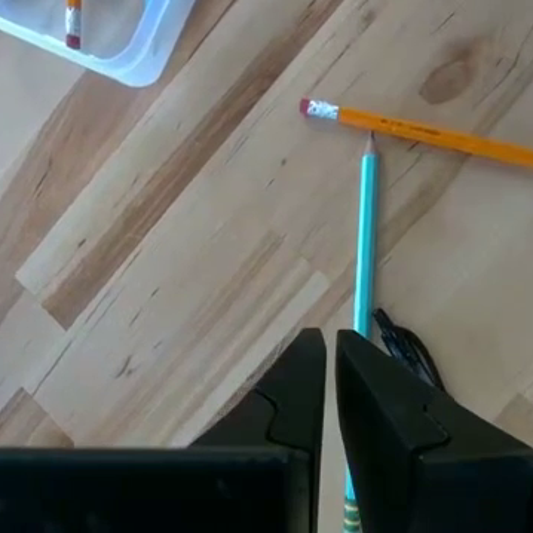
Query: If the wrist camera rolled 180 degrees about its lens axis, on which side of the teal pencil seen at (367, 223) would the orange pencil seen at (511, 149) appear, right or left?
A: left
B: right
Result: A
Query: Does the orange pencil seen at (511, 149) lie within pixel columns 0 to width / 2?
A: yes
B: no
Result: B
